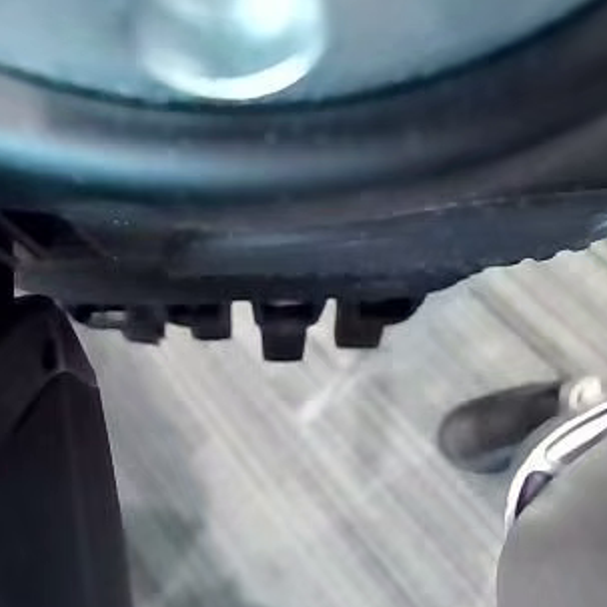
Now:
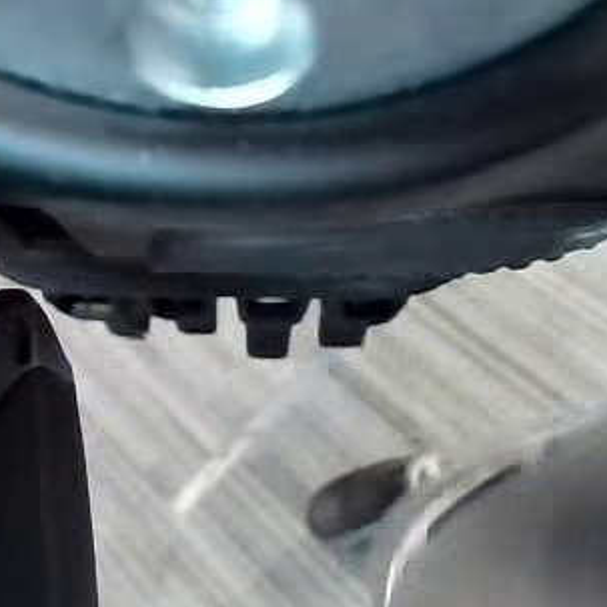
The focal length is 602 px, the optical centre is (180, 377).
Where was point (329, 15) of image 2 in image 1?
moved
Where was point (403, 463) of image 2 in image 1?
[551, 387]
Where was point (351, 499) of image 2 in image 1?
[486, 422]
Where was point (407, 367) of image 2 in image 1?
[559, 296]
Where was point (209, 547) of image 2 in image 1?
[332, 458]
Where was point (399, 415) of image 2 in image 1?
[544, 343]
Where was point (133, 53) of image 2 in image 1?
moved
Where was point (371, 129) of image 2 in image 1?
moved
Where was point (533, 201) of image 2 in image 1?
on the gripper
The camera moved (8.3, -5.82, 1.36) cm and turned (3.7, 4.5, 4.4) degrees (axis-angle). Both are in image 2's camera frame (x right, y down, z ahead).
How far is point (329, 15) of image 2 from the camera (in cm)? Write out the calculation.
Same point in image 1: it moved, so can't triangulate
Depth ≈ 4.8 cm
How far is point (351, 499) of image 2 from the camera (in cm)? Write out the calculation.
Same point in image 1: (486, 422)
Lens distortion: small
Corrected for the turn = (486, 422) rotated by (-3.7, -4.5, -4.4) degrees = (434, 438)
Parallax in x = 434 - 351 = 83 px
Pixels from centre = 434 - 180 = 254 px
Depth = (focal length * move right - pixels from centre * move ahead) / parallax = (602 * 8.3 - 254 * 1.36) / 83 = (4996.6 - 345.44) / 83 = 4651.16 / 83 = 56.0 cm
